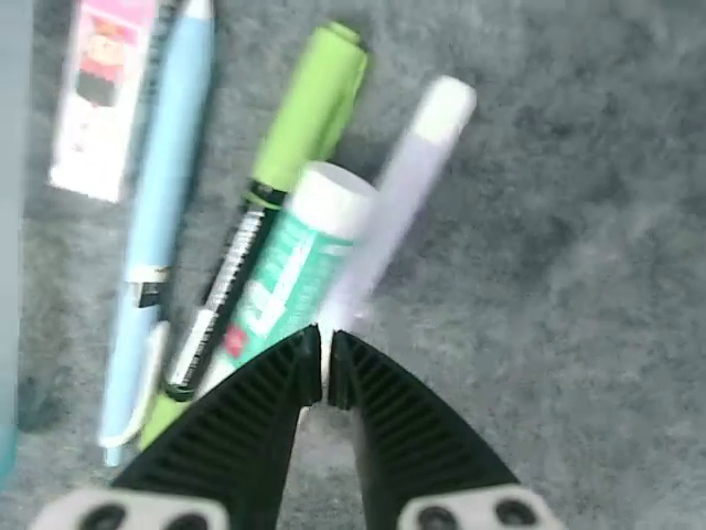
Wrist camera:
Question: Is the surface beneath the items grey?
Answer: Yes, it is mottled grey.

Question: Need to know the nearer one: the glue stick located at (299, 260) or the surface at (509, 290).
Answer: The glue stick located at (299, 260)

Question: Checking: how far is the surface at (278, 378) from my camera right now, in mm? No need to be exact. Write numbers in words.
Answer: One hundred ten millimetres

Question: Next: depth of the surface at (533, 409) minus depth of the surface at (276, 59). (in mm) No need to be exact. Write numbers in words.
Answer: Thirty-seven millimetres

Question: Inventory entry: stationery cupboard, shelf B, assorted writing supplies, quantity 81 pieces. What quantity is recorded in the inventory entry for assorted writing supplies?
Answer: 81 pieces.

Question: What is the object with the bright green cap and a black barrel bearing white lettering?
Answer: A marker pen.

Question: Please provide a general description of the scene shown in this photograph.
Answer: Several stationery items, including a light-blue pen, a green and black marker, a green and white glue stick and a pale purple stick-shaped item, lie on a mottled grey surface. A small pink and white item with a cartoon figure is at the upper left, and part of a pale blue object runs along the left edge. The black-tipped jaws of a gripper extend into view from the bottom.

